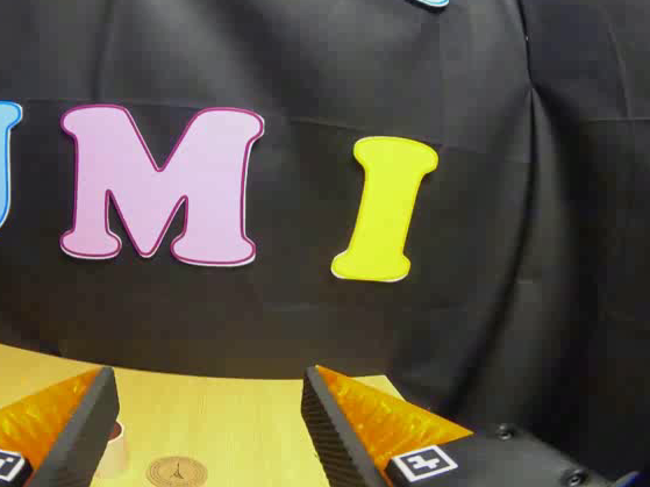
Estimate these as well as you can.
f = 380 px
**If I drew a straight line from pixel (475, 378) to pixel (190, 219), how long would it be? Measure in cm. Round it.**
About 76 cm.

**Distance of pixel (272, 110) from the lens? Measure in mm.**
Around 590 mm.

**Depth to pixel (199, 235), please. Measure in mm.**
Approximately 617 mm.

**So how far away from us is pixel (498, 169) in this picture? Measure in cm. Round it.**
Maybe 73 cm.

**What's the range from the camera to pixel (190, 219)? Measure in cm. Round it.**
Maybe 60 cm.

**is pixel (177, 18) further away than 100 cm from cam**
No.

